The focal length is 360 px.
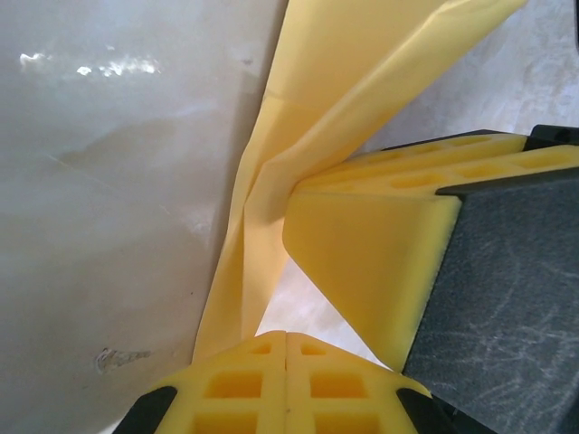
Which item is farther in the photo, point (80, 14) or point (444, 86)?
point (444, 86)

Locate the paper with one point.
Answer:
(362,73)

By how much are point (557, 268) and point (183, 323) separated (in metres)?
0.076

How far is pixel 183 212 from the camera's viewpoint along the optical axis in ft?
0.248

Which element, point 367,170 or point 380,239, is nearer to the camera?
point 380,239

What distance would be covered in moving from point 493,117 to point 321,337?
14.8cm

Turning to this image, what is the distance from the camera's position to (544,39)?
0.658ft

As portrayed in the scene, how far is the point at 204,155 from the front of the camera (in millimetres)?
75

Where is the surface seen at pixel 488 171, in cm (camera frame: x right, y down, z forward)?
(3.9, -0.9, 6.7)

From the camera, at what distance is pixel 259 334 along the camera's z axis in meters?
0.109

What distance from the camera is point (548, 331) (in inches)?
2.16

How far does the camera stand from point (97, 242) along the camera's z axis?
6.5cm

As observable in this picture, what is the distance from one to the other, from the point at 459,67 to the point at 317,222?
107 millimetres

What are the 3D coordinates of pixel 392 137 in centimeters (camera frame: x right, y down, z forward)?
(3.8, -2.9, 12.3)

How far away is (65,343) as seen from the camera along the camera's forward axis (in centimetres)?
6.7

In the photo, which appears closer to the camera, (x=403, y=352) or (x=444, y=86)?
(x=403, y=352)

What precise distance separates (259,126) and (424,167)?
1.54 inches

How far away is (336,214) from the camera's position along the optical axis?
0.243ft
